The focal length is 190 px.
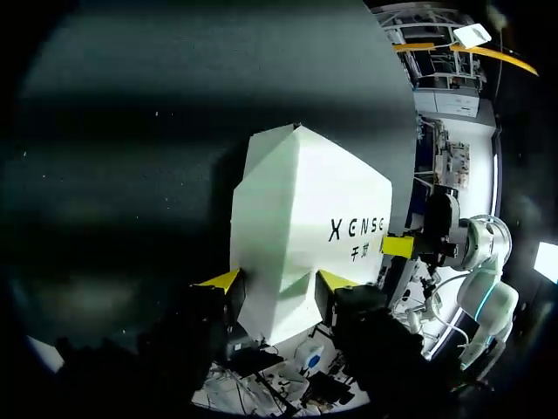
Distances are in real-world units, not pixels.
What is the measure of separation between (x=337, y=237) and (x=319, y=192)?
0.041 meters

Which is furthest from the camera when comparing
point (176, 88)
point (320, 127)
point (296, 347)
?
point (296, 347)

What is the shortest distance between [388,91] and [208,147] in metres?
0.397

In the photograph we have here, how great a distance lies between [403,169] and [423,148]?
13.814 ft

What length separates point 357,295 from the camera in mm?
72

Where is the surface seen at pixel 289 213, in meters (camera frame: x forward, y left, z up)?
(0.092, -0.005, -0.004)

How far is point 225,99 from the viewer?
10.2 cm

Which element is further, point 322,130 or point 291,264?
point 322,130

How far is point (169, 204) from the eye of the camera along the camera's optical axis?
0.307 feet

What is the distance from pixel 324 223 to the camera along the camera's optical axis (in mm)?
111

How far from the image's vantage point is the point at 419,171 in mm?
3325

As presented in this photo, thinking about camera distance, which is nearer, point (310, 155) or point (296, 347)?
point (310, 155)

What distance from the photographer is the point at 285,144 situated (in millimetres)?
93

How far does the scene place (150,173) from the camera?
0.083 metres

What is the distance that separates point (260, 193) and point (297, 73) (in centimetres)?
11.8

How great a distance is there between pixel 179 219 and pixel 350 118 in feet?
0.695

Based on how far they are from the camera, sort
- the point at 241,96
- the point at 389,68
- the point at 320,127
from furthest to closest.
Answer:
the point at 389,68 > the point at 320,127 > the point at 241,96

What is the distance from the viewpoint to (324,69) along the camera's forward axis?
156 millimetres

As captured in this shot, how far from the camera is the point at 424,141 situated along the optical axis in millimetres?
3119

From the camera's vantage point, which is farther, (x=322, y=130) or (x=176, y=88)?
(x=322, y=130)

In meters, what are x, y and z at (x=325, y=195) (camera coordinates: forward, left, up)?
(0.108, -0.027, 0.006)

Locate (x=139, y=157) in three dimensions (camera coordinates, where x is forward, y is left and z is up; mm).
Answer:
(76, 77, 26)

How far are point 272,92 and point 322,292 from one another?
0.142 meters
